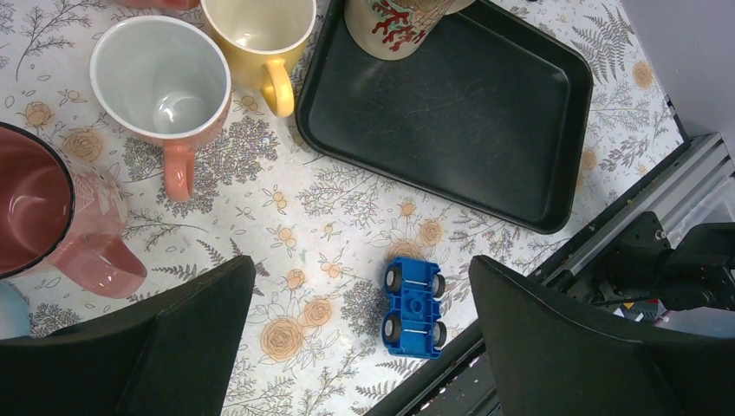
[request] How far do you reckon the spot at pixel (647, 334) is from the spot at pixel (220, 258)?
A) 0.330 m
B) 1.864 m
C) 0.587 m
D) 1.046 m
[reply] A
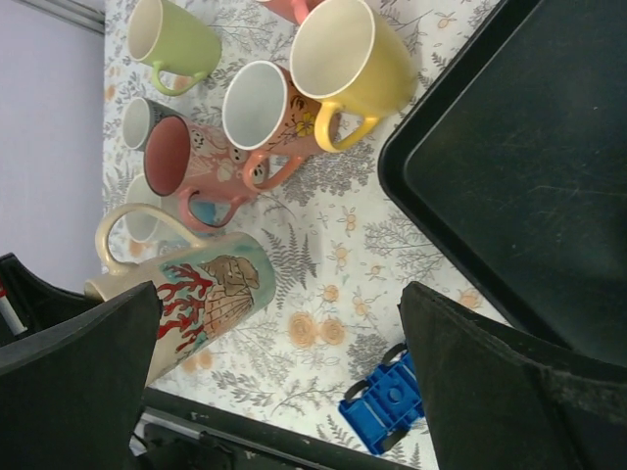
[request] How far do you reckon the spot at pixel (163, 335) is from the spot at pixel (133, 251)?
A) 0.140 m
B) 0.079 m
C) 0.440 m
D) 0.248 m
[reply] C
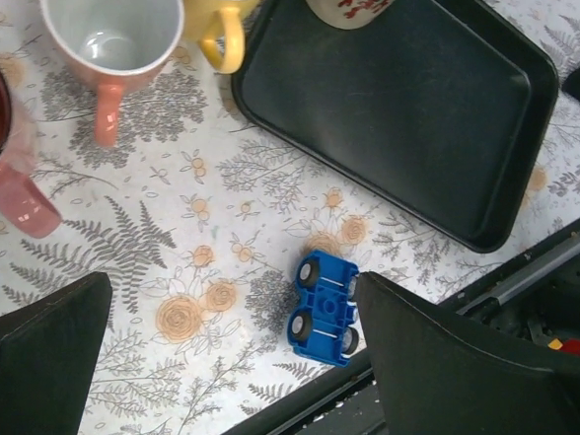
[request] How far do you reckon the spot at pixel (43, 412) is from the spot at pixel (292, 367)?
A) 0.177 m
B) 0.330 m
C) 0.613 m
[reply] B
